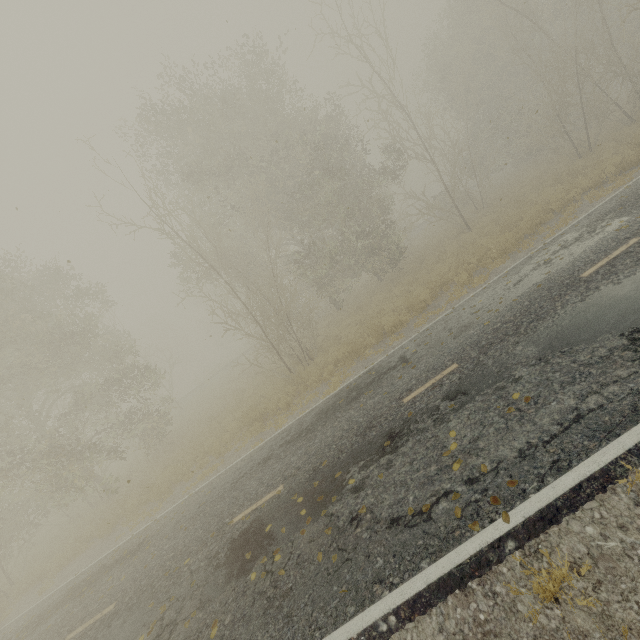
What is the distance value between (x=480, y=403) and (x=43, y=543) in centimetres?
2525

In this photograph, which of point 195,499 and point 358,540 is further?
point 195,499

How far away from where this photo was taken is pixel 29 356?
14305mm

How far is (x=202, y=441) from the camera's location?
54.3 ft

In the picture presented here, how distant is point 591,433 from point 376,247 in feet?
54.7

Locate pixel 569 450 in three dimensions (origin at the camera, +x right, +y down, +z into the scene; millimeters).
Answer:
(3238, 1693, 4152)

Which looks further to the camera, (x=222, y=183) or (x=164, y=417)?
(x=164, y=417)

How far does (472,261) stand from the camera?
1384 cm

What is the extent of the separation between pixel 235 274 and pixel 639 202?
15009mm

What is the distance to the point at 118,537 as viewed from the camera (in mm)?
12312

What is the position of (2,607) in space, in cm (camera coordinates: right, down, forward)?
(-1339, 1212, 1349)

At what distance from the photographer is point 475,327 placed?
846cm

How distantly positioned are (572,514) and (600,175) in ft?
50.1

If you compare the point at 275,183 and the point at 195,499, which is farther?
the point at 275,183

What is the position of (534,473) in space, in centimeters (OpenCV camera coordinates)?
(280, 200, 418)

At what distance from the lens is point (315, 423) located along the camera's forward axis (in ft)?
31.6

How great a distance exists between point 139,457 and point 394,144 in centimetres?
2783

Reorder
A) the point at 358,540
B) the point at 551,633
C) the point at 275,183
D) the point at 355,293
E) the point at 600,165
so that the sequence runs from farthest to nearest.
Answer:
the point at 355,293
the point at 275,183
the point at 600,165
the point at 358,540
the point at 551,633

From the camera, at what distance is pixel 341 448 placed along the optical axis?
7.40 meters

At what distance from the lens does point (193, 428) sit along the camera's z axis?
2111 centimetres

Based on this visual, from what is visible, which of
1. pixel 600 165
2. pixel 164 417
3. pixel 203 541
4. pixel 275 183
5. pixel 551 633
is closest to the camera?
pixel 551 633

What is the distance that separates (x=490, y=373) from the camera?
6.38 m

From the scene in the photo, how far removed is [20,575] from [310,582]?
68.1 ft
